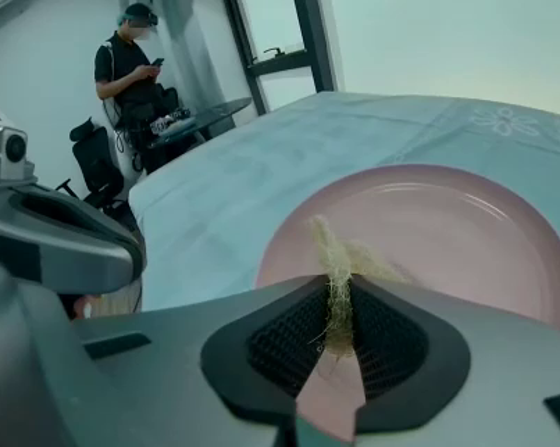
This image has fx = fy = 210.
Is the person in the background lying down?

No, the person in the background is upright.

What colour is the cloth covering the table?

The tablecloth is a pale blue-green.

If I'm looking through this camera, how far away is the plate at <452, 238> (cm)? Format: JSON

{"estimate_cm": 16.6}

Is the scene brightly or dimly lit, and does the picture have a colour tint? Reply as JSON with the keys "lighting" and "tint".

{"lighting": "bright", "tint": "blue-green"}

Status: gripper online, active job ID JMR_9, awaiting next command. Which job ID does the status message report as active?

The active job ID is JMR_9.

